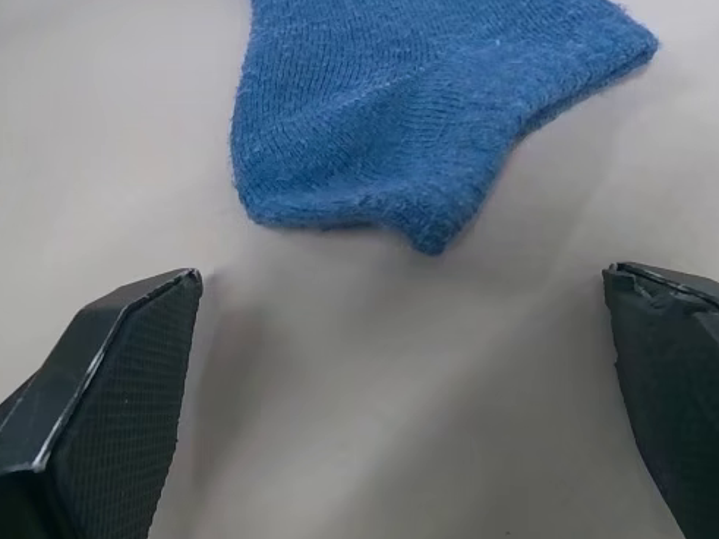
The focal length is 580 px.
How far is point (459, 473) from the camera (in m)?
0.088
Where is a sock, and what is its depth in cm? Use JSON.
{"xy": [418, 35], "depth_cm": 12.9}
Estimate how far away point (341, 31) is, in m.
0.132
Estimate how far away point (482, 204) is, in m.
0.109
